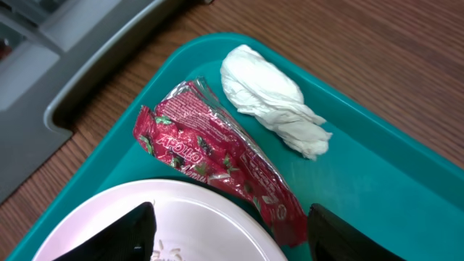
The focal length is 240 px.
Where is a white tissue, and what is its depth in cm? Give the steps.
Pixel: (263, 93)
Endpoints: (222, 62), (328, 144)
Size in pixels = √((328 − 222)² + (144 − 62)²) = 134 px
True size ≈ 8.5 cm
Distance = focal length × true size / size in pixels = 240 × 8.5 / 134 = 15.2 cm
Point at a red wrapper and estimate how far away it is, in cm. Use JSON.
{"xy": [187, 133], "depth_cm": 16.3}
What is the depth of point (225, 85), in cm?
15.9
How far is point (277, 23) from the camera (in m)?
0.189
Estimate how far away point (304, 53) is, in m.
0.182
